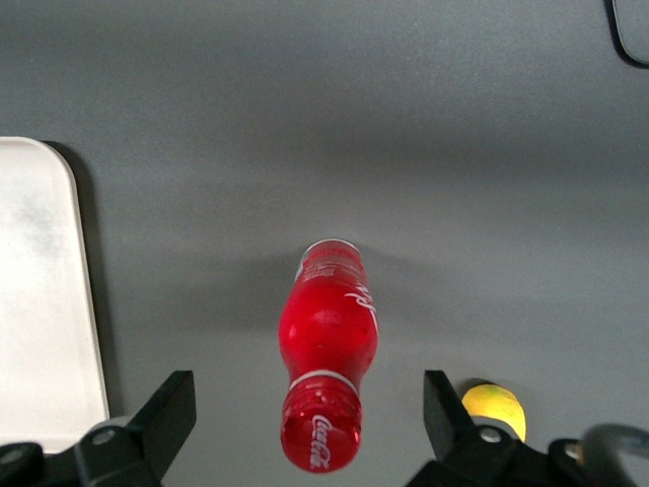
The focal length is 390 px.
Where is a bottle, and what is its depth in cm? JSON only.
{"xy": [328, 322], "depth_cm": 17.2}
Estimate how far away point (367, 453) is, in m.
0.341
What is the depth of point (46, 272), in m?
0.310
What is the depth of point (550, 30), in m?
0.264
